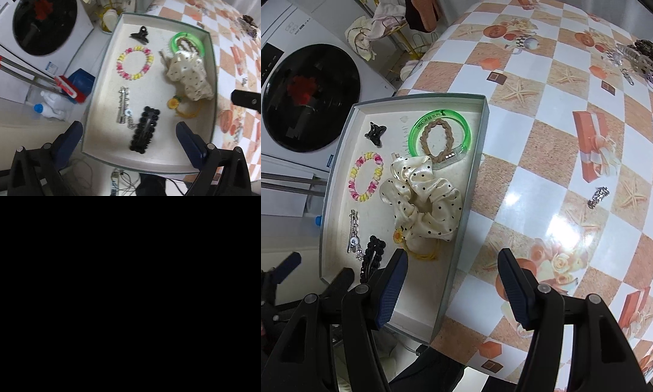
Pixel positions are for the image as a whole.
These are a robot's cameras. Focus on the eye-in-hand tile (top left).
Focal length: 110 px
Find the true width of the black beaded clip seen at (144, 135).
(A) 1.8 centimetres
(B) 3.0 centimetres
(B) 3.0 centimetres
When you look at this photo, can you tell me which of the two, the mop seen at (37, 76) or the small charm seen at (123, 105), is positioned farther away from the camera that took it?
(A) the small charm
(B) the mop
(B) the mop
